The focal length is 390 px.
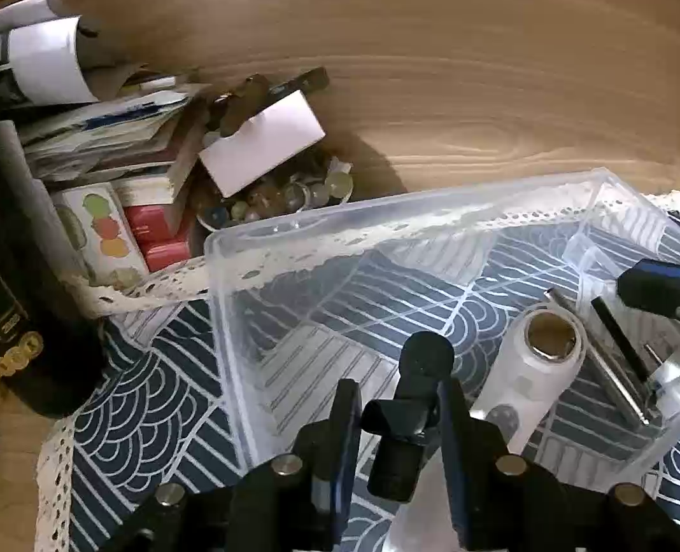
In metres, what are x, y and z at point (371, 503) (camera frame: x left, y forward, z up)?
(-0.010, 0.146, -0.097)

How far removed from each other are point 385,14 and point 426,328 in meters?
0.219

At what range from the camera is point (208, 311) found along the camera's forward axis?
0.712ft

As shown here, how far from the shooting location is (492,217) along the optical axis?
273 mm

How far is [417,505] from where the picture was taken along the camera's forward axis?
0.426ft

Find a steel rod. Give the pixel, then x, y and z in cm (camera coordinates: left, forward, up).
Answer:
(599, 359), at (-14.1, 17.7, -4.6)

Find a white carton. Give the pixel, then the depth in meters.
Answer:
[262, 137], 0.217 meters

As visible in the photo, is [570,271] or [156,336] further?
[570,271]

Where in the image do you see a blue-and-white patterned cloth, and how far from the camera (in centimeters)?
(147, 410), 17.8 centimeters

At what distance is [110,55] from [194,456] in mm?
271

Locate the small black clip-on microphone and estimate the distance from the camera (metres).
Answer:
(411, 391), 0.119 metres

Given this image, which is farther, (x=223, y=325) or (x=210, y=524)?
(x=223, y=325)

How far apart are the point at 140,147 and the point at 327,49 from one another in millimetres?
153

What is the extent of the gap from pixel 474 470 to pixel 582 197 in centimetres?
23.4

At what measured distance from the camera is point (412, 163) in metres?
0.320

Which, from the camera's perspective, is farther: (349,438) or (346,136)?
(346,136)

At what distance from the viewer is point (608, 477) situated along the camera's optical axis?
13.9 cm

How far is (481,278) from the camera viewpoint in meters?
0.247

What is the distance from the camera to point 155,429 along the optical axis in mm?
171

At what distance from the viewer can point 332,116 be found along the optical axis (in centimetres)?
28.5

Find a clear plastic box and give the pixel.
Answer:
[249,264]

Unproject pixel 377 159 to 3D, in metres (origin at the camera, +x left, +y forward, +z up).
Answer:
(-0.030, 0.314, 0.096)
